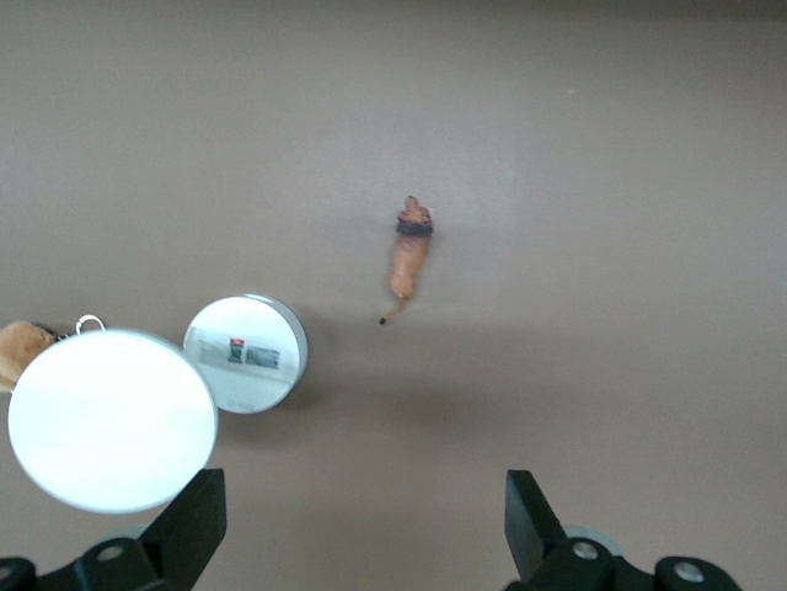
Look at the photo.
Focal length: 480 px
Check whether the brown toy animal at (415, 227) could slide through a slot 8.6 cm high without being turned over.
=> Yes.
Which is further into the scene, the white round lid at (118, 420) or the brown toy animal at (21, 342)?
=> brown toy animal
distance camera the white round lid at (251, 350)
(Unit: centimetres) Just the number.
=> 47.8
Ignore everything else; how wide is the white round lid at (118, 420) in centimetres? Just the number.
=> 12.1
